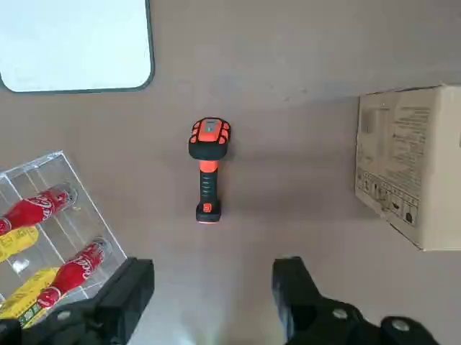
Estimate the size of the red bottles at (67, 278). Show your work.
Real size ≈ 17.6 cm
Edges: (40, 306), (105, 242)
Size in the image = √((105 − 40)² + (306 − 242)²) = 91 px
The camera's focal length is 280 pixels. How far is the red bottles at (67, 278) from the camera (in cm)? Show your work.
Depth = focal length × real size / size in the image = 280 × 17.6 / 91 = 54.2 cm
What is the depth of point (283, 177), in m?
0.573
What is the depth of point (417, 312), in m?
0.637
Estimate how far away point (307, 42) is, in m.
0.512
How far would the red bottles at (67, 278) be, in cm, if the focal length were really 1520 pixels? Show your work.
Depth = focal length × real size / size in the image = 1520 × 17.6 / 91 = 294.0 cm
